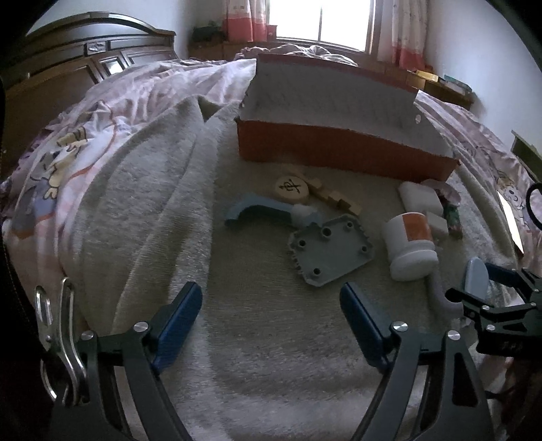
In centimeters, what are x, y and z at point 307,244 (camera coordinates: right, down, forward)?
(2.7, 1.2, 15.6)

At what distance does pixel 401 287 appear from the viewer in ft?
0.464

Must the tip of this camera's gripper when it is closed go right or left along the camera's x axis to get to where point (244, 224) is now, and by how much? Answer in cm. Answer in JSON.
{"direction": "left", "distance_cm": 2.2}

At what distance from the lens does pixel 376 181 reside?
0.210 meters

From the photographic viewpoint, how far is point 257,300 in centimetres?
13.5

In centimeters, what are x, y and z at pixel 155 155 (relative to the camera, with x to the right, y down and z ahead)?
(-13.1, -8.2, 20.0)

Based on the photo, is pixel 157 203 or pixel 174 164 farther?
pixel 174 164

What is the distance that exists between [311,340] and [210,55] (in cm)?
258.4

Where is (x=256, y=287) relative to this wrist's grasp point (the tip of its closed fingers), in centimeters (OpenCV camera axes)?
(-1.0, 0.6, 0.9)

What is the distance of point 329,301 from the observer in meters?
0.136

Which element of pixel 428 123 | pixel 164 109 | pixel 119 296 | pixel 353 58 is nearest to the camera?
pixel 119 296

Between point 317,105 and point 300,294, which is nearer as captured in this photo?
point 300,294

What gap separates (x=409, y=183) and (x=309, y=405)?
22.2 cm

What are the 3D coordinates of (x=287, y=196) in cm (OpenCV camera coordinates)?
(1.3, -2.7, 17.5)

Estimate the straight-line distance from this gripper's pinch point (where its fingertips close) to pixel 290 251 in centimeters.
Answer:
3.4

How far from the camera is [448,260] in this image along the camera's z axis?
156 millimetres

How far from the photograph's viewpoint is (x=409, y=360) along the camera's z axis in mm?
49

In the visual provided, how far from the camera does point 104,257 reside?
5.19 inches

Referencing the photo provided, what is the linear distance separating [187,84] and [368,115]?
0.457 m

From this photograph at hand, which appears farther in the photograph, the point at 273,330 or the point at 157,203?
the point at 157,203

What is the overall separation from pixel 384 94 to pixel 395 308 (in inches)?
13.03

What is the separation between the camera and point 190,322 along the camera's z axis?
0.092 metres

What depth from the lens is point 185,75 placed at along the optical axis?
1.612 ft

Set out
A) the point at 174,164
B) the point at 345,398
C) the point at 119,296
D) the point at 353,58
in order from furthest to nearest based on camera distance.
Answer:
the point at 353,58 > the point at 174,164 > the point at 119,296 > the point at 345,398

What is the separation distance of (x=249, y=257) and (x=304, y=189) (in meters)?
0.077

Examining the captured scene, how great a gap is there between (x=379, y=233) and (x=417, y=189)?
0.076 m

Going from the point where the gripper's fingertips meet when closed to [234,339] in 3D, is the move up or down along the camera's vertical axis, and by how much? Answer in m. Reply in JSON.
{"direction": "down", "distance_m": 0.036}
